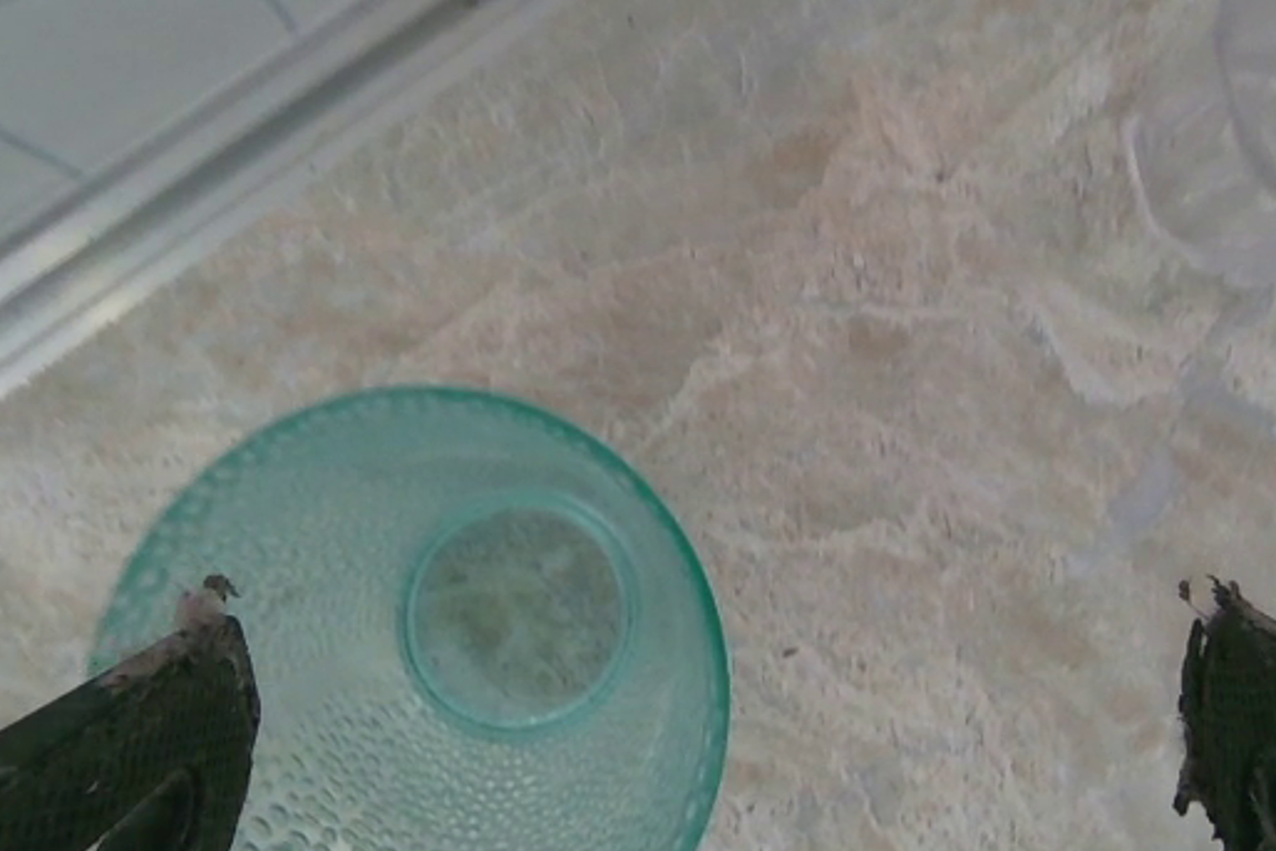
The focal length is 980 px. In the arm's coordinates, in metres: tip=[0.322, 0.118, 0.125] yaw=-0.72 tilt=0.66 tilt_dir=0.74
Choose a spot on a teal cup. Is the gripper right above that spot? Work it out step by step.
Teal cup: at (453, 666)
Where the gripper would land: (677, 582)
Offset right in the picture ≈ -0.047 m
Offset up in the picture ≈ -0.019 m
Picture right, in the arm's axes = (cos(yaw), sin(yaw)) = (cos(-0.72), sin(-0.72)) = (0.752, -0.659)
Picture up, in the arm's axes = (-sin(yaw), cos(yaw)) = (0.659, 0.752)
Move = offset right × picture right + offset up × picture up = -0.047 × (0.752, -0.659) + (-0.019) × (0.659, 0.752) = (-0.048, 0.017) m
Goal = tip + move = (0.322, 0.118) + (-0.048, 0.017) = (0.274, 0.135) m
Distance to move = √((-0.048)² + 0.017²) = 0.051 m
Lined up (within 0.02 m)? 0.051 ≥ 0.02, so no
